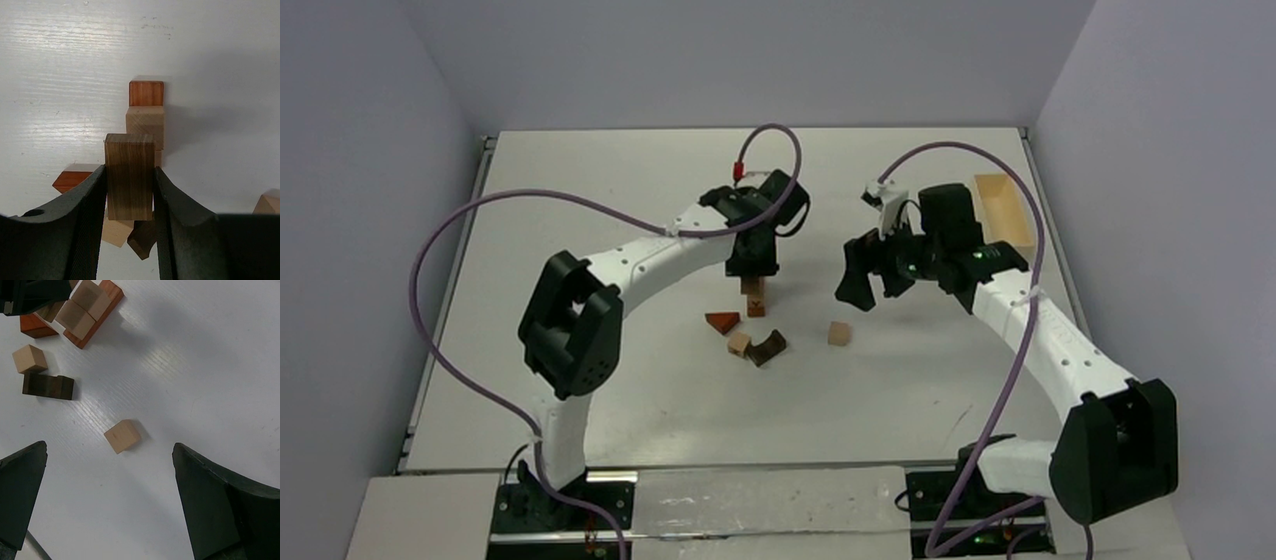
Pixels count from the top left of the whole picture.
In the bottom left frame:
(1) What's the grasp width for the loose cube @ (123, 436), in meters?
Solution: Looks like 0.034 m.
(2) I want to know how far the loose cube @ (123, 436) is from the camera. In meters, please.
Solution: It's roughly 0.266 m from the lens.
